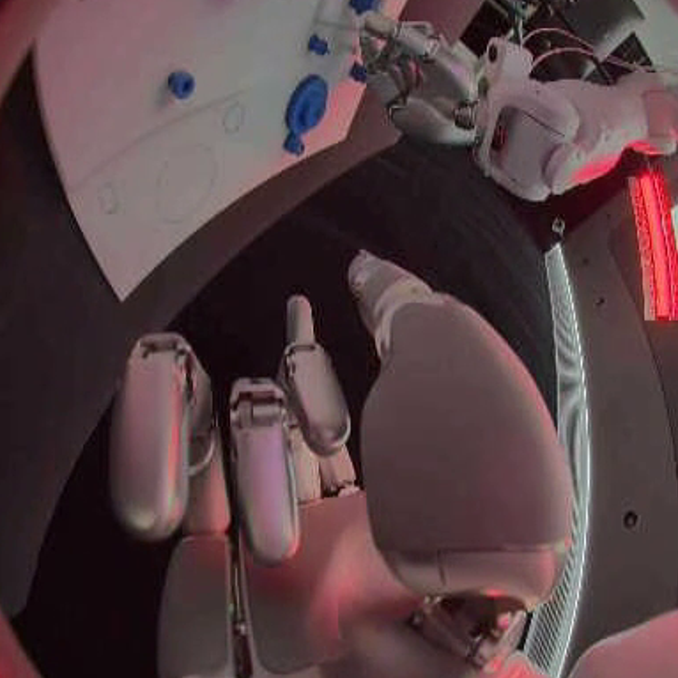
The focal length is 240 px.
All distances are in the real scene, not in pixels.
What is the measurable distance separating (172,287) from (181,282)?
0.01m

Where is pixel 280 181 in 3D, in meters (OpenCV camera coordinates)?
(-0.090, -0.189, 0.326)

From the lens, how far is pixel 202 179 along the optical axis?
0.615 feet

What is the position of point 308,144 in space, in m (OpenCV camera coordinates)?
(-0.048, -0.229, 0.308)

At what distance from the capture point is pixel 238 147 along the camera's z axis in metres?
0.20

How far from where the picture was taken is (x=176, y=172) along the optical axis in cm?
15.5

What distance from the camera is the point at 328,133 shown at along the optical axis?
1.076 ft

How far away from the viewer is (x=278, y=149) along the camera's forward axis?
260mm

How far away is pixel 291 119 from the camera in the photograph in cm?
22.4

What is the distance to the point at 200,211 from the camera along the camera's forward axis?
213 mm

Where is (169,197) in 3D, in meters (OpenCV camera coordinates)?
(-0.147, -0.098, 0.164)

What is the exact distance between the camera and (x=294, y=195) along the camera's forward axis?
392 millimetres

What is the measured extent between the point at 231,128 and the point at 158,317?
0.638 ft

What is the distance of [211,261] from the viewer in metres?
0.30

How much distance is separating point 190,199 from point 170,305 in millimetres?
125
